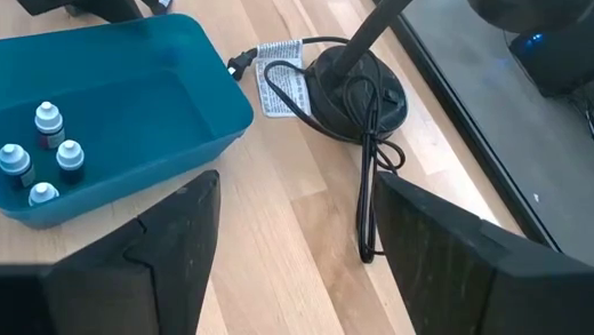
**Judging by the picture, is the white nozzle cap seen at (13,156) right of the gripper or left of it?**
left

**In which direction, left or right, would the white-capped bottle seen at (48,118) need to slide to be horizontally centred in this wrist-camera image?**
right

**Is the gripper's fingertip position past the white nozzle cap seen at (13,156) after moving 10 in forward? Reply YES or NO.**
YES

